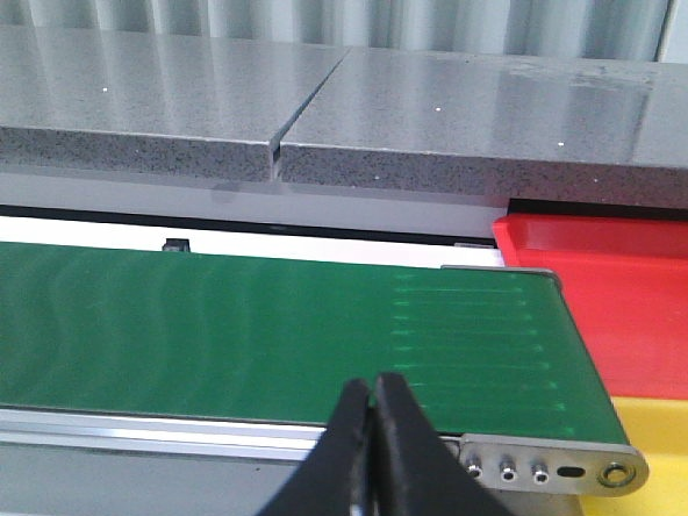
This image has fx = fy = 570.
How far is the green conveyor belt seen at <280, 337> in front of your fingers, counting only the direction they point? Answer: 17.5 cm
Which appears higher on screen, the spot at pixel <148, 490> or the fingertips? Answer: The fingertips
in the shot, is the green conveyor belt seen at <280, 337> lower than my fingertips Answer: No
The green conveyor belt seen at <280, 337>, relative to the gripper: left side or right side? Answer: Left
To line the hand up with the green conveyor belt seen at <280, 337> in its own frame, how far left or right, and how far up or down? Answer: 5.1 cm to the left, 7.3 cm down
